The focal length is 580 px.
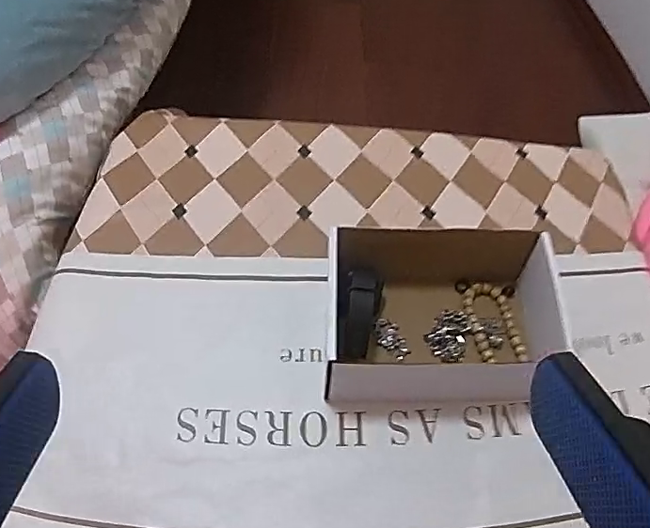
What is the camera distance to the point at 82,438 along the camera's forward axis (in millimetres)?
410

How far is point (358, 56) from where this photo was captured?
146.4cm

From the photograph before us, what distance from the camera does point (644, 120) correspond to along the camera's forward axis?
39.19 inches

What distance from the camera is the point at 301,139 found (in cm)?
61.0

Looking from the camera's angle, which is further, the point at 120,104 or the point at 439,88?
the point at 439,88

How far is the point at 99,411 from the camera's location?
0.426m

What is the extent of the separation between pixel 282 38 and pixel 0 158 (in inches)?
44.42

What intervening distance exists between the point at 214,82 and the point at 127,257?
0.978 metres

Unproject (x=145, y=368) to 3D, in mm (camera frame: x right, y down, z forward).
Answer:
(-144, 88, 451)

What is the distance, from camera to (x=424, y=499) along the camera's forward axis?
0.400m

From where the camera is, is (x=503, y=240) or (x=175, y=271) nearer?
(x=503, y=240)

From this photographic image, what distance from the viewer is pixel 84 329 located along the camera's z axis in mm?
466

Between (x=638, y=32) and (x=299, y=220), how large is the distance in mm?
1274

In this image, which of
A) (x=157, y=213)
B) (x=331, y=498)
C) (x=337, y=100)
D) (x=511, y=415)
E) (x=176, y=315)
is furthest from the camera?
(x=337, y=100)

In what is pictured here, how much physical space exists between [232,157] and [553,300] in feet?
1.149

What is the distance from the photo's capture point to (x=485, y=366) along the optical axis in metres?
0.392

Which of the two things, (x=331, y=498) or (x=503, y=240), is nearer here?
(x=331, y=498)

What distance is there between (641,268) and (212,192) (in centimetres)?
44.3

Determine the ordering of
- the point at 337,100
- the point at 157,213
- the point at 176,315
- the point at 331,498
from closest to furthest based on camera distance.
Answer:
the point at 331,498 → the point at 176,315 → the point at 157,213 → the point at 337,100

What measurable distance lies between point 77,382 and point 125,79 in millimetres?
425

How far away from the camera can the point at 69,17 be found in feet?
1.869

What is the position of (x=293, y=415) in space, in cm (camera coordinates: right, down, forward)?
(-2.3, 11.8, 43.6)

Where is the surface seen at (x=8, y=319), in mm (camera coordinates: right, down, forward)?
(-307, 63, 506)
